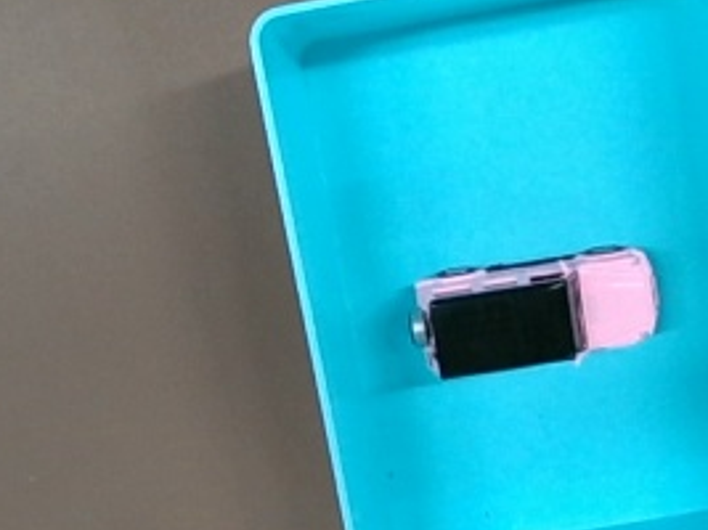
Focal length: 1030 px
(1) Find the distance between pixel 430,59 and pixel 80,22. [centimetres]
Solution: 18.9 centimetres
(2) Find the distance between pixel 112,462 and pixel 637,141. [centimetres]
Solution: 34.8 centimetres
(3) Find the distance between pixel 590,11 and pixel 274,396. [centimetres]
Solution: 27.4 centimetres
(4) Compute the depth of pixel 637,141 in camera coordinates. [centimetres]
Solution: 55.1 centimetres
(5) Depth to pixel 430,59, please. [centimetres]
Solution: 54.8 centimetres
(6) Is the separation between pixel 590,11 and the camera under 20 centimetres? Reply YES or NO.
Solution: NO
